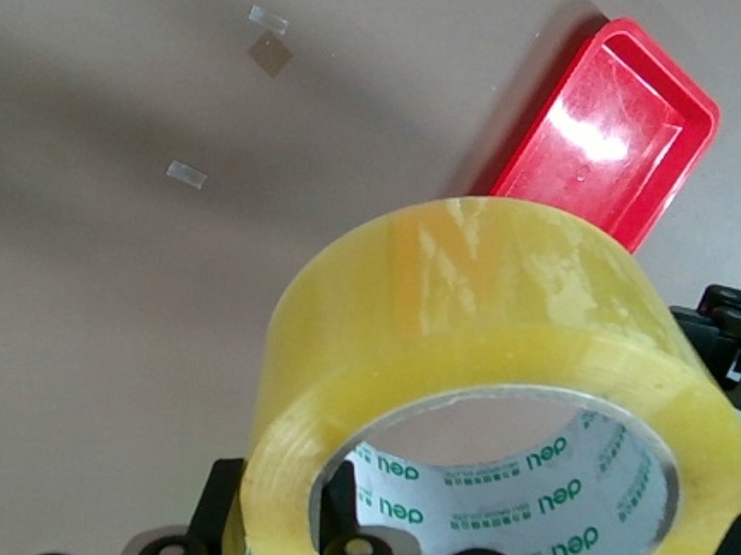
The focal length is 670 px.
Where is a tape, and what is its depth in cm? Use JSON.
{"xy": [454, 315], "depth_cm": 11.9}
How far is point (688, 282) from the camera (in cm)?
98.1
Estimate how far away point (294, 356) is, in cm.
13.5
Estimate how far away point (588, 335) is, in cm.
11.7
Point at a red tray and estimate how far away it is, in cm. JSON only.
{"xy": [626, 126], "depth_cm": 74.0}
